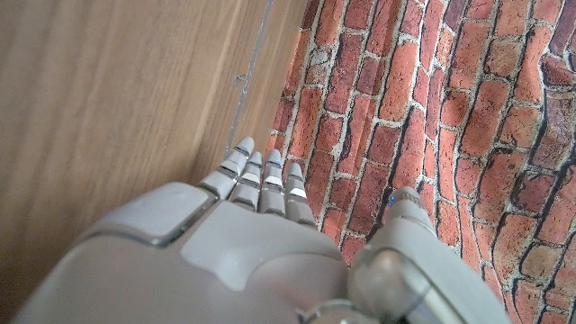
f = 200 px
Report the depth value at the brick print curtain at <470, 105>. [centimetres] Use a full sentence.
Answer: In camera coordinates, the brick print curtain at <470, 105> has a depth of 52.8 cm.
